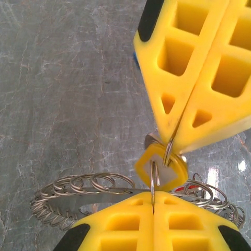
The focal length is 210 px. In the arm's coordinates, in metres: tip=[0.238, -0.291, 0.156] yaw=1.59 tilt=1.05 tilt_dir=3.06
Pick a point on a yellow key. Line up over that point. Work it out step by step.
Yellow key: pixel (166, 172)
Where the gripper would land: (131, 235)
Gap right in the image ≈ 0.003 m
Gap up in the image ≈ 0.008 m
Image right, in the arm's axes = (cos(yaw), sin(yaw)) = (cos(1.59), sin(1.59)) = (-0.019, 1.000)
Image up, in the arm's axes = (-sin(yaw), cos(yaw)) = (-1.000, -0.019)
Move = gap right × image right + gap up × image up = 0.003 × (-0.019, 1.000) + 0.008 × (-1.000, -0.019) = (-0.008, 0.003) m
Target = tip + move = (0.238, -0.291) + (-0.008, 0.003) = (0.230, -0.288) m
Length of the move = √((-0.008)² + 0.003²) = 0.009 m
Lined up before the move (within 0.02 m)? 0.009 < 0.02, so yes
